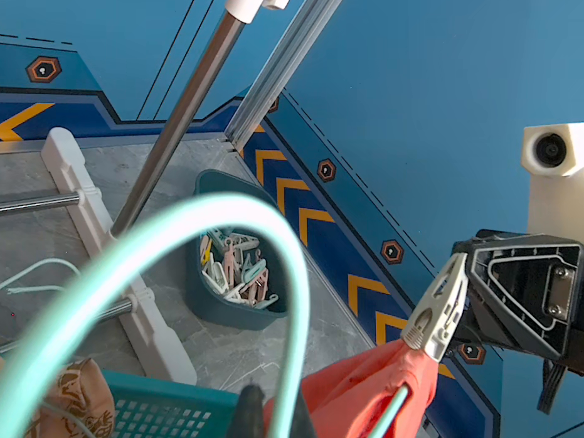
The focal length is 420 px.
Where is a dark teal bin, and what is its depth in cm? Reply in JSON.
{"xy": [209, 306], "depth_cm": 56.6}
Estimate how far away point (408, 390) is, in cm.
18.8
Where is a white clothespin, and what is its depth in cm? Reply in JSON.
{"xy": [435, 317], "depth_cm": 22.2}
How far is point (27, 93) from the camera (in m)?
0.59
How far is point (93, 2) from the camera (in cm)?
55.7
